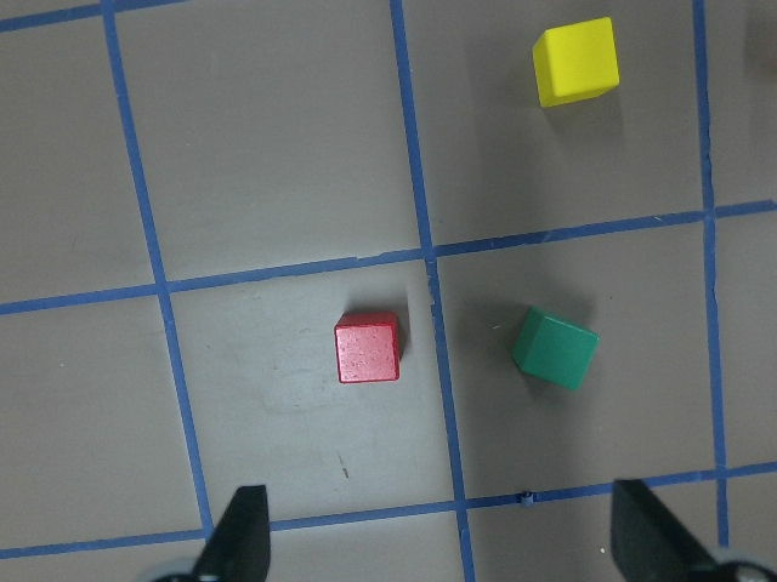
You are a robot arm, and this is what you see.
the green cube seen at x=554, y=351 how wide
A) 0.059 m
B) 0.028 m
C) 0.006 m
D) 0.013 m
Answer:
A) 0.059 m
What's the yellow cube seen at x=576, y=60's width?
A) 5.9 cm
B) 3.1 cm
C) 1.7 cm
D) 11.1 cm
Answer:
A) 5.9 cm
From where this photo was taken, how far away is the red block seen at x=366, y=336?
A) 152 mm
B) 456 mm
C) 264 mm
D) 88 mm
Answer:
B) 456 mm
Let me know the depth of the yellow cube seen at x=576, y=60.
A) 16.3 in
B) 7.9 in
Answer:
A) 16.3 in
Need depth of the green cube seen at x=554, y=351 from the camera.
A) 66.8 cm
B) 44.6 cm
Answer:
B) 44.6 cm
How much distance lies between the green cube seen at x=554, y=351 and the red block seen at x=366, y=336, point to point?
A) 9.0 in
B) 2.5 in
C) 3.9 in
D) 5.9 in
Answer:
D) 5.9 in
